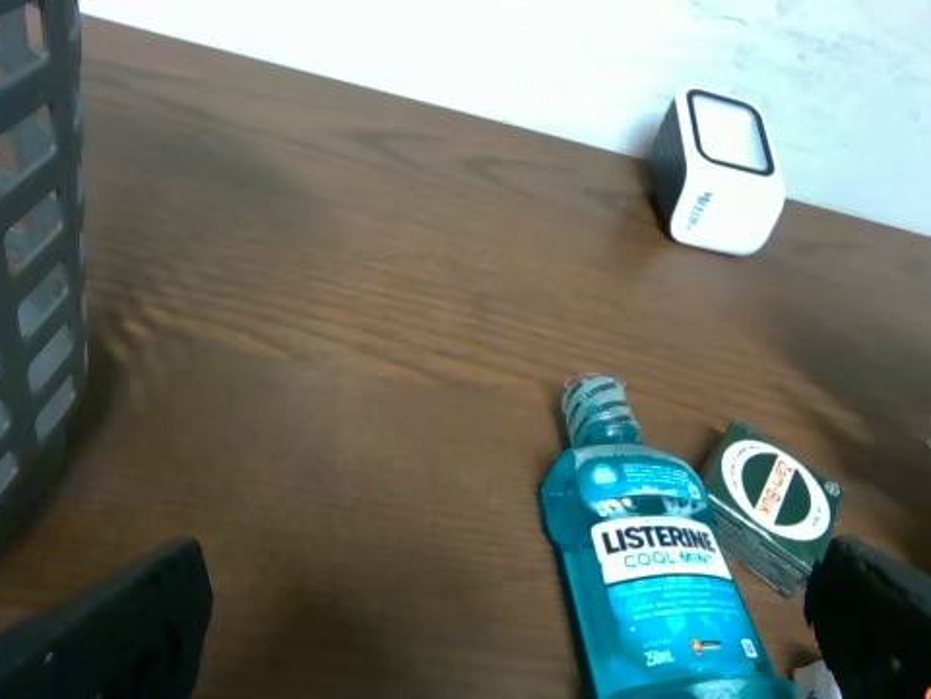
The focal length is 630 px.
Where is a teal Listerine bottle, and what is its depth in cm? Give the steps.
Position in the image: (648, 564)
Opposite edges: (567, 588), (711, 525)
Size in the image = sqrt((711 - 567)**2 + (588 - 525)**2) = 157 px
Physical size ~ 6.4 cm
Depth = focal length * physical size / size in the image = 630 * 6.4 / 157 = 25.7 cm
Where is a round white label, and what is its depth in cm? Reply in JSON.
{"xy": [770, 509], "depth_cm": 29.0}
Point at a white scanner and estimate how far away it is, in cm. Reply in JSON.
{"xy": [716, 171], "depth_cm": 47.1}
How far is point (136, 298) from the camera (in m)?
0.305
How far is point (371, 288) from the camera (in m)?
0.361
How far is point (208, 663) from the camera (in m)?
0.202
